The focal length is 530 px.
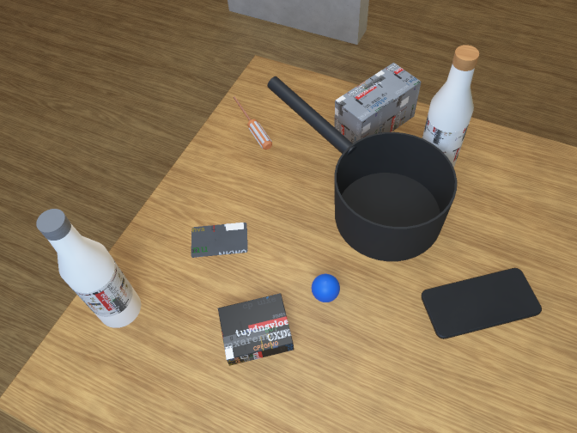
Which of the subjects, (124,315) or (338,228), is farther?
(338,228)

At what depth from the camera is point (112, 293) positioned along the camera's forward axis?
667mm

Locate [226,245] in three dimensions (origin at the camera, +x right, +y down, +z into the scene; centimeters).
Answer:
(-9.4, 4.4, 80.1)

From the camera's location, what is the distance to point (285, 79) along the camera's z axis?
994 millimetres

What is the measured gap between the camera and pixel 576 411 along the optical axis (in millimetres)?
645

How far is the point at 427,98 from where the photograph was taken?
2157 mm

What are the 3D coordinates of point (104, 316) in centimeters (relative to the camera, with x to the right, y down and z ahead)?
(-24.5, 13.3, 70.4)

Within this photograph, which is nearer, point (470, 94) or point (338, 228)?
point (470, 94)

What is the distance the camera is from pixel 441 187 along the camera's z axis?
2.591 feet

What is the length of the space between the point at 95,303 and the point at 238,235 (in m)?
0.233

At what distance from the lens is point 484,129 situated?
0.901m

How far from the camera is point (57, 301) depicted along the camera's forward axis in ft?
5.704

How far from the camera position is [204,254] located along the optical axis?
2.605ft

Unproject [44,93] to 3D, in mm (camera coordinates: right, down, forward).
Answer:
(-1059, -534, 2292)

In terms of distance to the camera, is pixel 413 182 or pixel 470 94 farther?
pixel 413 182

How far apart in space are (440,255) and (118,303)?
45.7cm

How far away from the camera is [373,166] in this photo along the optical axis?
33.08 inches

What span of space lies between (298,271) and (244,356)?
0.501 ft

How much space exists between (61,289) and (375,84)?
1.356m

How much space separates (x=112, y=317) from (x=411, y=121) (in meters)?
0.582

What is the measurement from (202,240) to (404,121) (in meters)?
0.405
